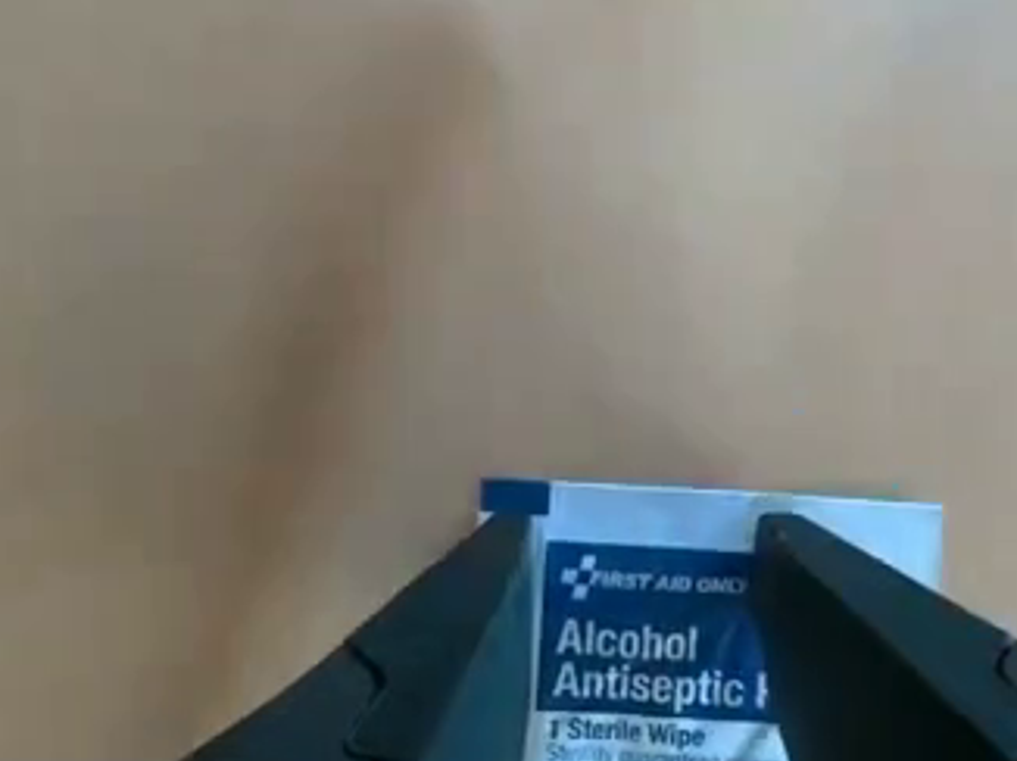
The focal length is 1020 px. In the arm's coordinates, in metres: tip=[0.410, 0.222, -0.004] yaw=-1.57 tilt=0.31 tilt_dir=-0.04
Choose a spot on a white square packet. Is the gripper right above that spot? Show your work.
White square packet: at (653, 675)
Going straight down, the gripper lands at: (660, 551)
Offset right in the image ≈ -0.001 m
Offset up in the image ≈ -0.012 m
Image right, in the arm's axes = (cos(yaw), sin(yaw)) = (cos(-1.57), sin(-1.57)) = (0.001, -1.000)
Image up, in the arm's axes = (-sin(yaw), cos(yaw)) = (1.000, 0.001)
Move = offset right × image right + offset up × image up = -0.001 × (0.001, -1.000) + (-0.012) × (1.000, 0.001) = (-0.012, 0.001) m
Target = tip + move = (0.410, 0.222) + (-0.012, 0.001) = (0.398, 0.223) m
Distance to move = √((-0.012)² + 0.001²) = 0.012 m
Lined up (within 0.02 m)? 0.012 < 0.02, so yes
